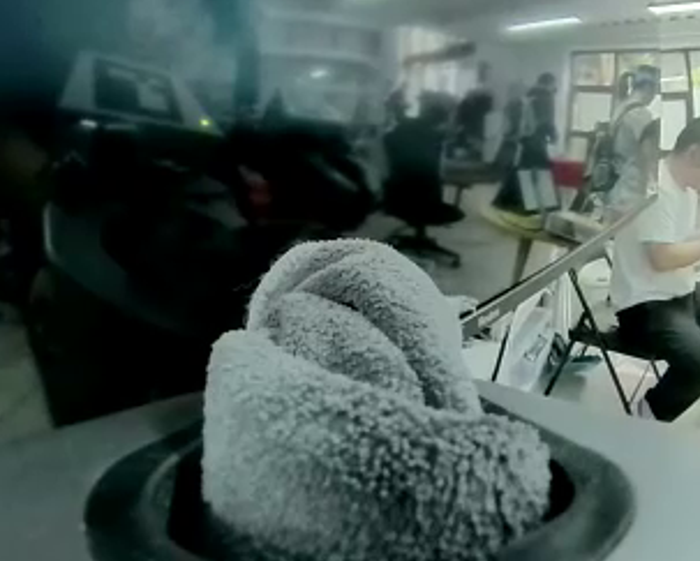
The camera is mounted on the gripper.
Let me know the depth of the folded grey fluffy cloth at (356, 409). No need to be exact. The camera sees the folded grey fluffy cloth at (356, 409) at a depth of 7 cm.
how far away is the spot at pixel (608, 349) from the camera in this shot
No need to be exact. The range from the camera to the spot at pixel (608, 349) is 124 cm.
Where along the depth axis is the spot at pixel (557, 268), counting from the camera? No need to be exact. Along the camera's viewing axis, the spot at pixel (557, 268) is 24 cm out.
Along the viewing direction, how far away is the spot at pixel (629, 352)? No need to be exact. The distance between the lens and the spot at pixel (629, 352) is 116 cm.
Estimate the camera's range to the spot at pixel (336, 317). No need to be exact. Seen from the camera, the spot at pixel (336, 317) lies at a depth of 9 cm.
